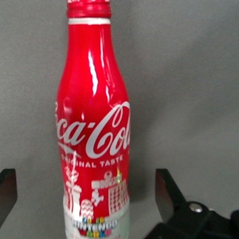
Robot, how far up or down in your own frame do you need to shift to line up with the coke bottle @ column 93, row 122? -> Up: 0.038 meters.
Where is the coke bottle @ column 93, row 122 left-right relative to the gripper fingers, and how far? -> Right: 0.007 meters.
